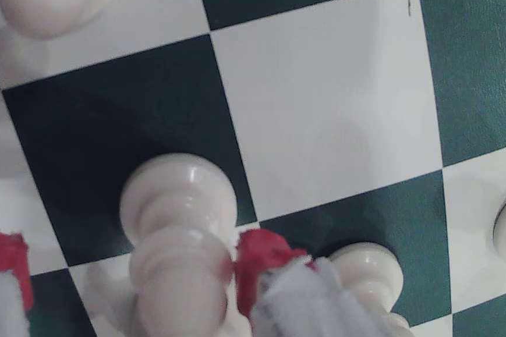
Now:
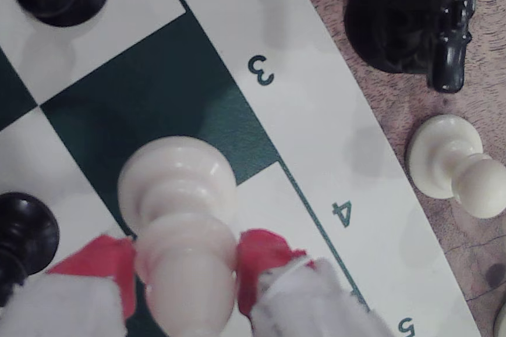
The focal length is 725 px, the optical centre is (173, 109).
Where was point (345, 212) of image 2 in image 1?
out of view
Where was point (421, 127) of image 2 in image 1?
out of view
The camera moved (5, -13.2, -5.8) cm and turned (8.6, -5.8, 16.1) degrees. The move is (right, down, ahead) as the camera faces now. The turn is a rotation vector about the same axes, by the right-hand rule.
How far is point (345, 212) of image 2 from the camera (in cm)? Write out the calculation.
In image 1: out of view, so can't triangulate
Depth by eye ≈ 15.9 cm
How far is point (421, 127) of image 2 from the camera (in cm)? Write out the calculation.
In image 1: out of view, so can't triangulate
Depth by eye ≈ 15.4 cm
